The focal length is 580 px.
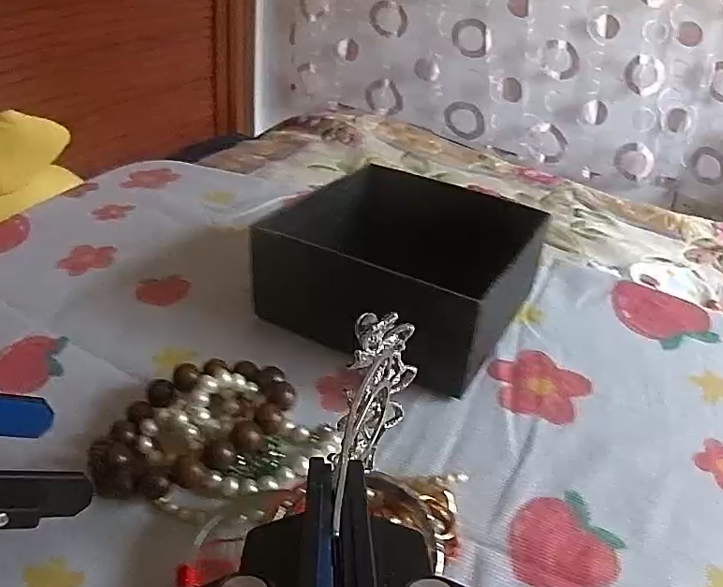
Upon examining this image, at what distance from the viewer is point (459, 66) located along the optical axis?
2.010 metres

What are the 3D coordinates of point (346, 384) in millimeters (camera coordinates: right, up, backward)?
(-7, -44, -278)

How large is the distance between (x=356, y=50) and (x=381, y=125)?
0.860 metres

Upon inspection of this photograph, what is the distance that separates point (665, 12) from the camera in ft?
5.249

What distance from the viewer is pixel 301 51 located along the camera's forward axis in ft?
7.283

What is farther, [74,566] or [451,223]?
[451,223]

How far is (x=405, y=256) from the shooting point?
374 millimetres

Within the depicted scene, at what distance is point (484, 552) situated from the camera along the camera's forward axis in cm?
19.9

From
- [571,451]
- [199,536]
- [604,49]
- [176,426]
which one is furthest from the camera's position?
[604,49]

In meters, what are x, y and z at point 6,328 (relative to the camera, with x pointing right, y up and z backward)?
(-0.211, -0.018, -0.297)

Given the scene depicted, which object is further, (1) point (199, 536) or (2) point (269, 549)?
(1) point (199, 536)

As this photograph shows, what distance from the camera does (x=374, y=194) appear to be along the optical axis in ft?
1.245

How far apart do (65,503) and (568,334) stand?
0.909 feet

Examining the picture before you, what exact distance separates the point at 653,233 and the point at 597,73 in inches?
36.89

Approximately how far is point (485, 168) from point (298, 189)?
3.235ft

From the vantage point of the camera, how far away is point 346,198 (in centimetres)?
36.5

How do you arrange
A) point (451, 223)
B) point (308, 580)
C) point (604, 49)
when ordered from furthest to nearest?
point (604, 49) → point (451, 223) → point (308, 580)

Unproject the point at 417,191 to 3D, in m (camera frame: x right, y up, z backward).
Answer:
(0.036, 0.066, -0.368)

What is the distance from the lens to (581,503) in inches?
8.69

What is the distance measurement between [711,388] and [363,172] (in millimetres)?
257

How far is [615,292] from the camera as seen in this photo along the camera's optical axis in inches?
14.69

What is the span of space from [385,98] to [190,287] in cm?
199.9
